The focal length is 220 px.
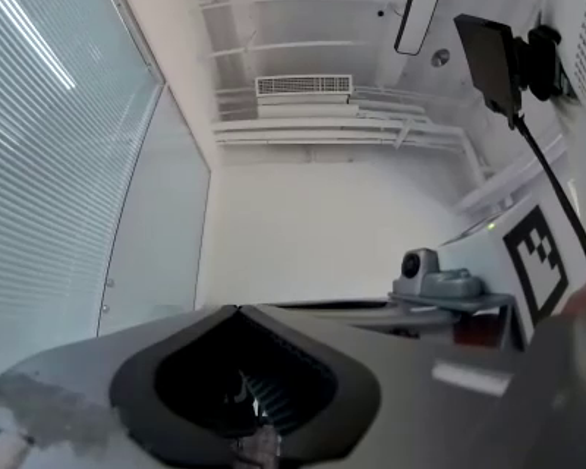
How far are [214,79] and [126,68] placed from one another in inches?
60.98

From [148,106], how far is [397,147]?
2527 mm

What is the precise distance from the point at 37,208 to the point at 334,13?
248.4 centimetres

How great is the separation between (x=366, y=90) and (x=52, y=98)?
9.173 ft

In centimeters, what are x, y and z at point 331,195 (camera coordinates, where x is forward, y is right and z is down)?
(244.5, 43.1, -41.5)

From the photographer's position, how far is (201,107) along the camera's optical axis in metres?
1.596

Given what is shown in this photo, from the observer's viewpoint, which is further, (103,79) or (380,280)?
(380,280)

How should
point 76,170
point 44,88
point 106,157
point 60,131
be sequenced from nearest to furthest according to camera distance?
point 44,88 → point 60,131 → point 76,170 → point 106,157

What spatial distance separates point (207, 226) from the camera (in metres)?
2.062

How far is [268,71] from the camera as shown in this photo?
1965 millimetres

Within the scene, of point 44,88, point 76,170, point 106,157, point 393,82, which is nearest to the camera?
point 44,88

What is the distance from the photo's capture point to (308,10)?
54.65 inches

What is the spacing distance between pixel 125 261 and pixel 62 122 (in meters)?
0.677

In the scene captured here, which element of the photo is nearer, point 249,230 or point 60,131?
point 60,131

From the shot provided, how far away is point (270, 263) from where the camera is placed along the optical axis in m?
2.160

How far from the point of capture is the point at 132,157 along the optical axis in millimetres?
817

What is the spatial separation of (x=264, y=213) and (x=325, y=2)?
2104mm

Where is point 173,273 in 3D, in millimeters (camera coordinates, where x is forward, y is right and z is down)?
(1410, -814, 302)

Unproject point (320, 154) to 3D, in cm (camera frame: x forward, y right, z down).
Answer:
(257.4, 35.1, -93.8)

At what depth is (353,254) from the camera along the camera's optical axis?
2.308 metres

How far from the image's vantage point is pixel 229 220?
219.0cm

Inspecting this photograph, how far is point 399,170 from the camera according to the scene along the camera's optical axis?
8.710 feet
